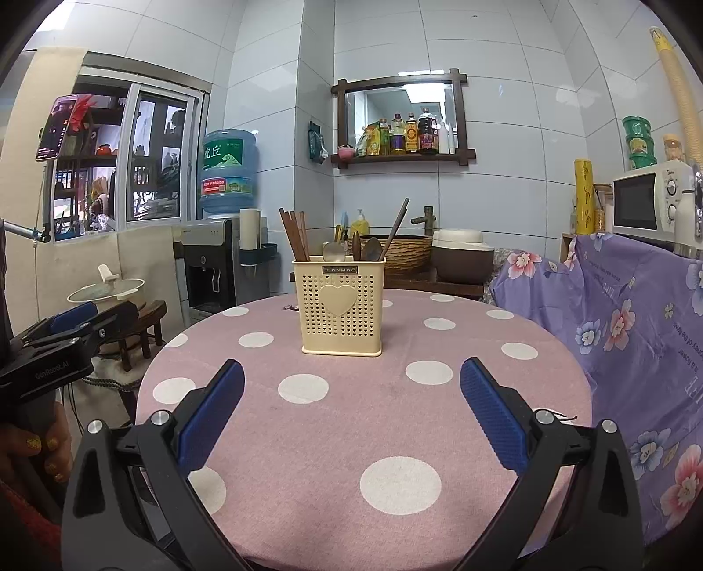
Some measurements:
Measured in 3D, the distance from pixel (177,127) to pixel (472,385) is 157.9 cm.
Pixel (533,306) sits 75.3 cm from the camera.
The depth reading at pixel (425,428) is 25.6 cm.
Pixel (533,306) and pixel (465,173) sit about 78.7 cm from each other.
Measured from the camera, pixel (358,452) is 22.8 cm away.
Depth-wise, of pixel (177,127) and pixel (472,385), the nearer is pixel (472,385).
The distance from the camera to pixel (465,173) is 121.3 cm.
